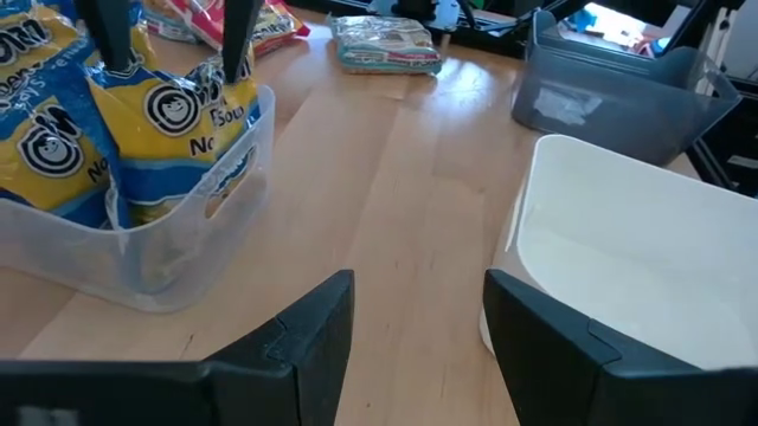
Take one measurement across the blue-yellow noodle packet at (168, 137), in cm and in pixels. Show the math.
True size ≈ 6.7 cm
Endpoints: (119, 145), (250, 124)
Size in pixels = √((250 - 119)² + (145 - 124)²) = 133 px
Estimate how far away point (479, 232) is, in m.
0.31
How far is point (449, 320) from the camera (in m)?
0.25
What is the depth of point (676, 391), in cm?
4.4
